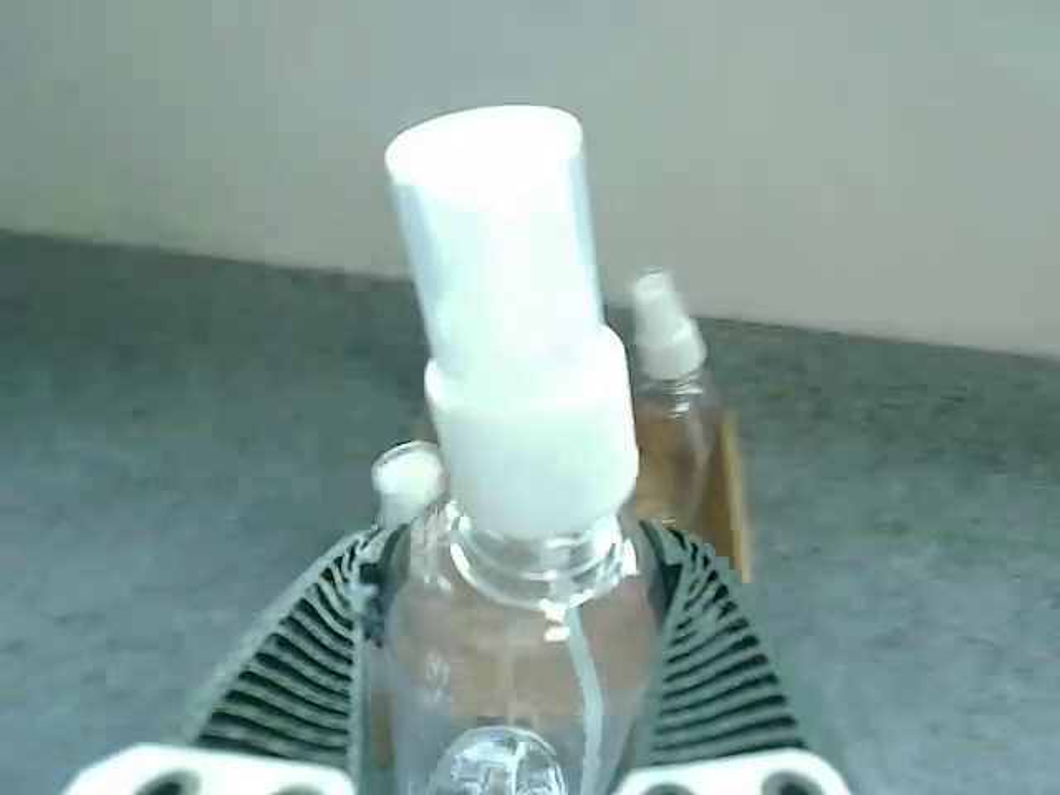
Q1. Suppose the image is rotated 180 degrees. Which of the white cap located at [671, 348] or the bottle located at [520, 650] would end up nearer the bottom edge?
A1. the white cap

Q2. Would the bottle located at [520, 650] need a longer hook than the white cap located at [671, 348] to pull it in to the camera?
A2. no

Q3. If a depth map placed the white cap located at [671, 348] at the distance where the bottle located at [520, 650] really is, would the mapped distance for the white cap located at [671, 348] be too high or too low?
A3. too low

